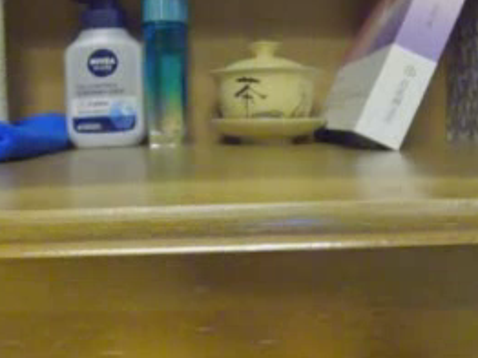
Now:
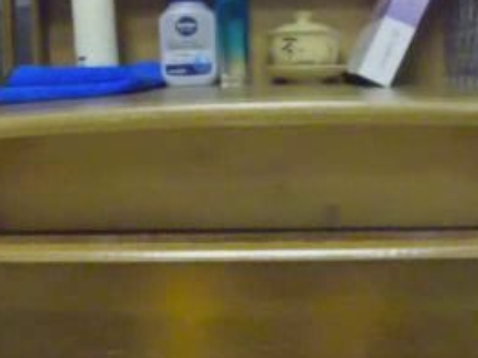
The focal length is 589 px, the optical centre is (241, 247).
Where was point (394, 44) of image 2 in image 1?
[407, 86]
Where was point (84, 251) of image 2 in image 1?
moved
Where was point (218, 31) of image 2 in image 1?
[145, 70]
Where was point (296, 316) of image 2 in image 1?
moved
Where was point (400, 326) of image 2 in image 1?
moved
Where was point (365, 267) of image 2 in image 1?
moved
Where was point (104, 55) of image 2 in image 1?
out of view
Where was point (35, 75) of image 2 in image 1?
out of view
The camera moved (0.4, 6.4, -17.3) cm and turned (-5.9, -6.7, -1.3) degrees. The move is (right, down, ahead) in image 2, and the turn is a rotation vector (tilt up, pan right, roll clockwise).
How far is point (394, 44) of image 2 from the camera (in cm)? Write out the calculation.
In image 1: (407, 86)
Lens distortion: too large to triangulate
Depth by eye ≈ 47.0 cm
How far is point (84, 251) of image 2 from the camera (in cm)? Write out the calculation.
In image 1: it moved, so can't triangulate
Depth by eye ≈ 12.9 cm
